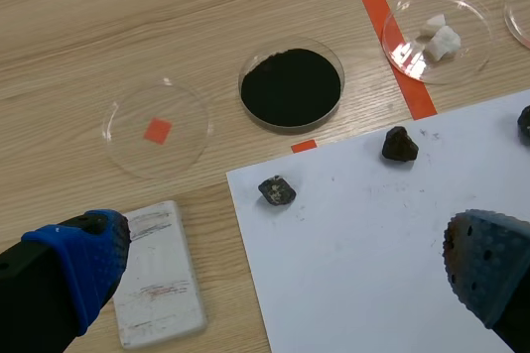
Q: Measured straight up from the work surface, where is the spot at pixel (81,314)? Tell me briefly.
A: It's 0.201 m up.
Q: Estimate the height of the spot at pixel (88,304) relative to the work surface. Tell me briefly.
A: Its height is 0.198 m.
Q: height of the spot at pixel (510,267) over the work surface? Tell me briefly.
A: It's 0.204 m up.
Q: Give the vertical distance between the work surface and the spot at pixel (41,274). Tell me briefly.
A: It's 0.216 m up.
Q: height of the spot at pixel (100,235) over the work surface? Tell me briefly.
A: Its height is 0.200 m.
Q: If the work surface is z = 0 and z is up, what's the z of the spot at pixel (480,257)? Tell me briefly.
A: It's 0.195 m up.
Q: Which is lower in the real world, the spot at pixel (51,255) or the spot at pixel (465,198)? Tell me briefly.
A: It's the spot at pixel (465,198).
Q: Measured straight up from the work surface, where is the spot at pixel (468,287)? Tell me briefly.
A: Its height is 0.188 m.
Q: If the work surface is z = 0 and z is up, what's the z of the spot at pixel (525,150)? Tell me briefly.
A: It's 0.000 m up.
